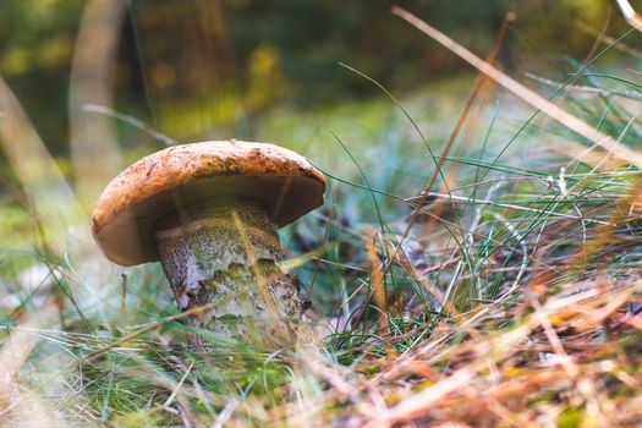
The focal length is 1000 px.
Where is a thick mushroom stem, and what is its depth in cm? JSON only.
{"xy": [229, 269], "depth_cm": 47.1}
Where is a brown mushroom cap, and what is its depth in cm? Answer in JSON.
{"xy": [197, 186], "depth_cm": 46.4}
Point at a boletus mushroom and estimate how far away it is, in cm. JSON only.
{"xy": [214, 230], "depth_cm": 47.6}
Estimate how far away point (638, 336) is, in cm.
36.5
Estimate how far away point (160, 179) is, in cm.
43.9
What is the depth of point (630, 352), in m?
0.363
